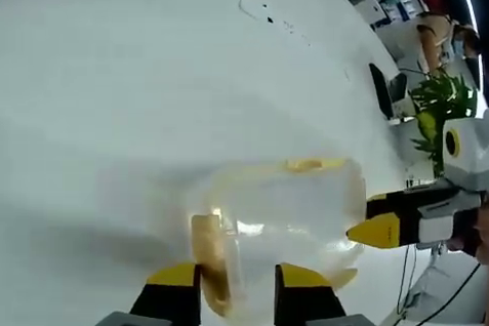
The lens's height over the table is 17 cm.
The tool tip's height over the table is 6 cm.
